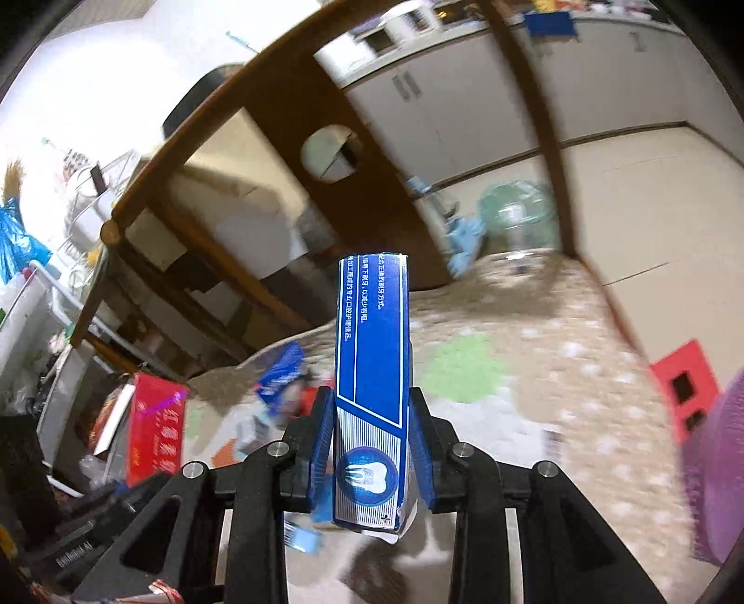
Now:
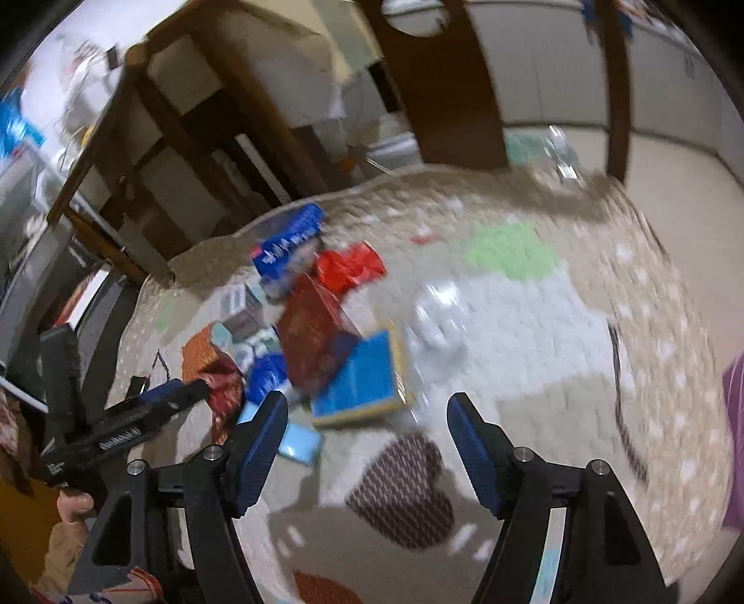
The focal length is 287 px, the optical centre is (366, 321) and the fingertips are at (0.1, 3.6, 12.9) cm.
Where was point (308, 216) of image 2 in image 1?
[292, 355]
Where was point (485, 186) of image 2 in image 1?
[439, 301]
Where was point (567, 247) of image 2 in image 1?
[515, 355]
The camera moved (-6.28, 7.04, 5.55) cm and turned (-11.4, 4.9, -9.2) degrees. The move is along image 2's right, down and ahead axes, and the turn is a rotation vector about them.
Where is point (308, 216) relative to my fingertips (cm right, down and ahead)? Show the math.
Same point in image 1: (292, 355)
Lens distortion: too large to triangulate
Estimated depth ≈ 29.6 cm
Right of the camera ≈ -6.4 cm
Down from the camera ≈ -11.5 cm
From the fingertips = (right, down, depth) - fingertips = (-6.4, -11.5, 29.6) - (0.1, 3.6, 12.9) = (-6.5, -15.1, 16.7) cm
Between the fingers? no
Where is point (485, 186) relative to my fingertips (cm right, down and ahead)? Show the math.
Same point in image 1: (439, 301)
Lens distortion: too large to triangulate
Estimated depth ≈ 26.1 cm
Right of the camera ≈ 12.6 cm
Down from the camera ≈ -14.3 cm
From the fingertips = (right, down, depth) - fingertips = (12.6, -14.3, 26.1) - (0.1, 3.6, 12.9) = (12.5, -17.9, 13.2) cm
Between the fingers? no
